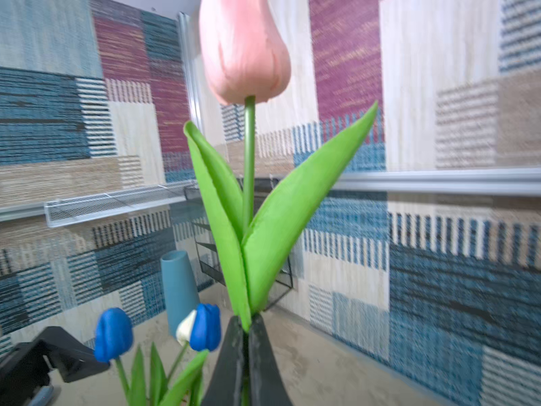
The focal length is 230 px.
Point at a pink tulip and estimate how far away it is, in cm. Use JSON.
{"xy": [245, 54], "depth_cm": 8.5}
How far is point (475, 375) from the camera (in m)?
0.40
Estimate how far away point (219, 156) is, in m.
0.11
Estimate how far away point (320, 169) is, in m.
0.09
